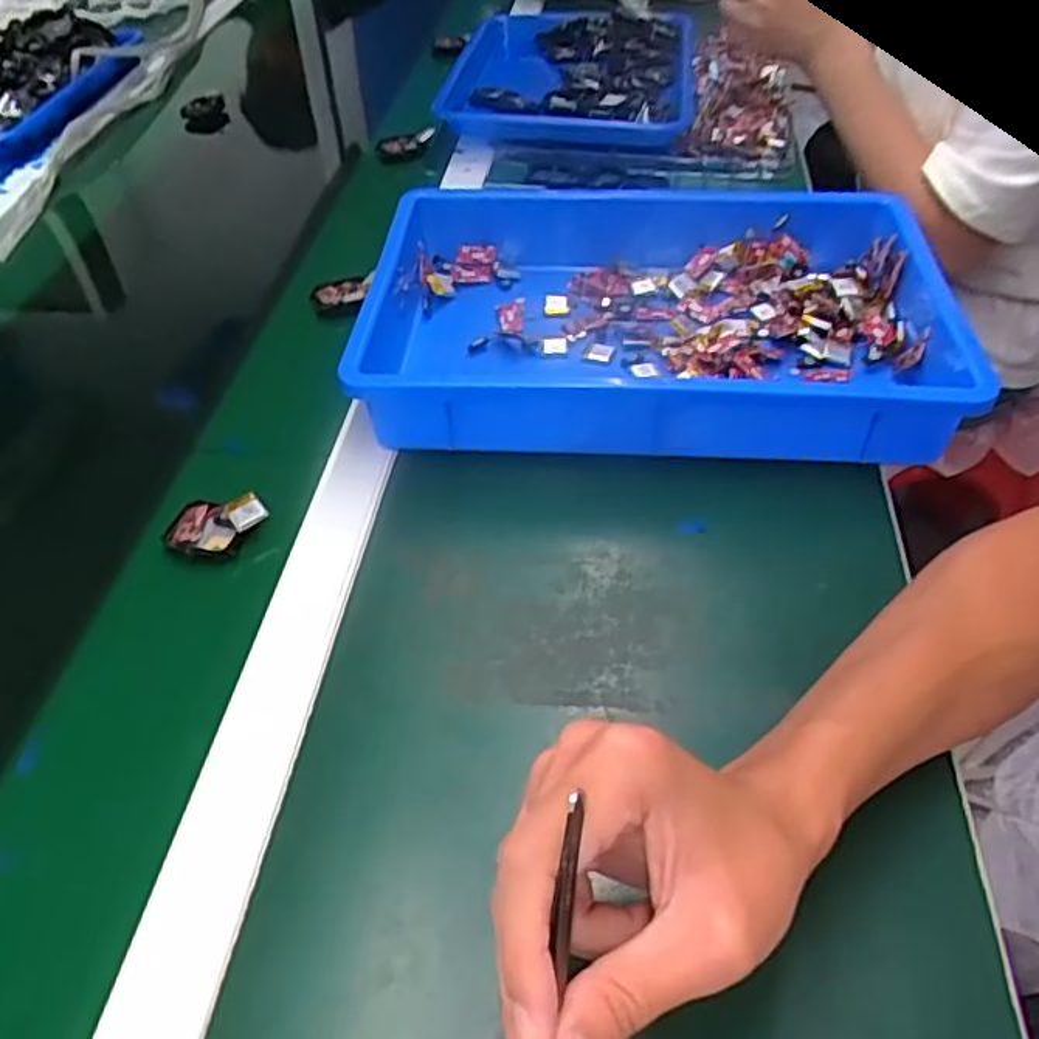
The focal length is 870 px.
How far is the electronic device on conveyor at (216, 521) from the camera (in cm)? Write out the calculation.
Opposite edges: (164, 534), (269, 517)
Real size ~ 6.2 cm
Size in pixels = sqrt((269 - 164)**2 + (534 - 517)**2) = 106 px
Depth = focal length * real size / size in pixels = 870 * 6.2 / 106 = 50.9 cm
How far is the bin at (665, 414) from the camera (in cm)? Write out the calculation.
Opposite edges: (341, 356), (997, 377)
Real size ~ 45.5 cm
Size in pixels = sqrt((997 - 341)**2 + (377 - 356)**2) = 656 px
Depth = focal length * real size / size in pixels = 870 * 45.5 / 656 = 60.3 cm
